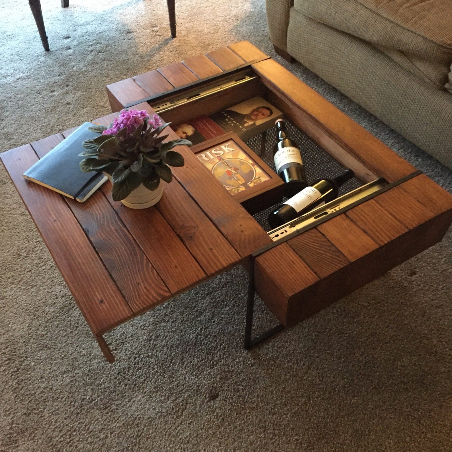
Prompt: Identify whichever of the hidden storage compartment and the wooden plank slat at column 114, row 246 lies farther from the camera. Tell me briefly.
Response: the hidden storage compartment

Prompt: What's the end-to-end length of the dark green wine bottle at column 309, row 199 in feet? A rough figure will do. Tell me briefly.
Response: Roughly 1 foot at its longest.

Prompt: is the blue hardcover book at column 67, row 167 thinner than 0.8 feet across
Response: yep

